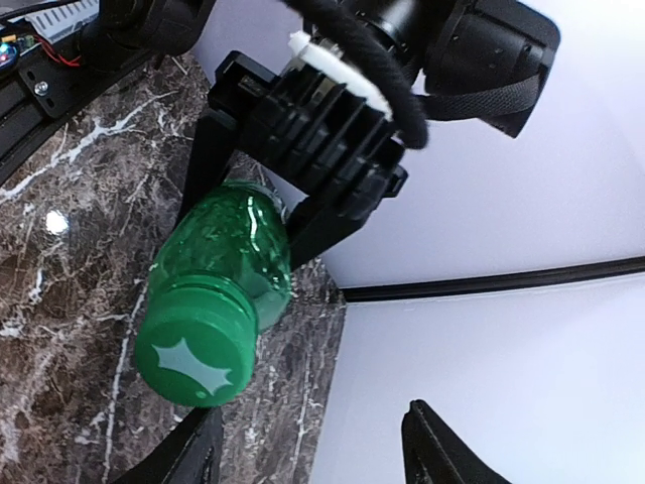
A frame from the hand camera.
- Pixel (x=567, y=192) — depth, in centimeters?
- It's about 52.3 cm away.
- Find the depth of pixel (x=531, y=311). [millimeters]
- It's roughly 677 mm from the lens.
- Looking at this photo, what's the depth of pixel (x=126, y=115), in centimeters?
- Pixel (x=126, y=115) sits about 33.7 cm away.
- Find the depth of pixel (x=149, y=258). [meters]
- Somewhere near 0.358 m.
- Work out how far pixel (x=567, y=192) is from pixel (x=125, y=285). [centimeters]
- ~71.9 cm
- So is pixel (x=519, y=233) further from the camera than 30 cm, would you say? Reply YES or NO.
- YES
